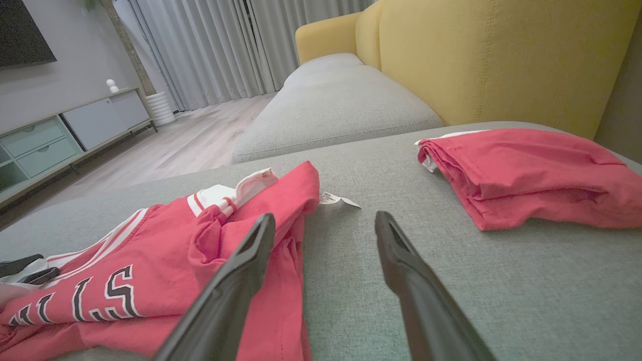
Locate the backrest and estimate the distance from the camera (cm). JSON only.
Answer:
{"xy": [501, 55], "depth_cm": 44.7}

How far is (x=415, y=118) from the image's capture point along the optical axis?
575 mm

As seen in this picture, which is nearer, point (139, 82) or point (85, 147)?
point (85, 147)

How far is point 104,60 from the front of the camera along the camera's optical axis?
252.6 cm

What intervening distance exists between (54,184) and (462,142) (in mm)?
2861

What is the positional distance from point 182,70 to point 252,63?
99.5cm

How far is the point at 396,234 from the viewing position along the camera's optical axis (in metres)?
0.092

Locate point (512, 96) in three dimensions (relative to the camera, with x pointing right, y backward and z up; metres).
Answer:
(0.380, -0.477, 0.206)

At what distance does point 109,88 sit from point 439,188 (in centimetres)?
352.5

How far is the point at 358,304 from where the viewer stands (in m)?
0.172

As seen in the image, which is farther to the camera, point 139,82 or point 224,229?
point 139,82

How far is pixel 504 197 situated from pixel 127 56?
4000 millimetres

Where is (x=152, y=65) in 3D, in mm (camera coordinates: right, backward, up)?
(-2262, -3238, 1809)

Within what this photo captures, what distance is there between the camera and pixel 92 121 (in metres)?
1.988

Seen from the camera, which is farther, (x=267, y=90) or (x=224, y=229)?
(x=267, y=90)

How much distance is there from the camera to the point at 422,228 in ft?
0.703

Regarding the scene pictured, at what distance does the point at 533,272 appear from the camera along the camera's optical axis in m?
0.167

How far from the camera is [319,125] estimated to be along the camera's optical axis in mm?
613
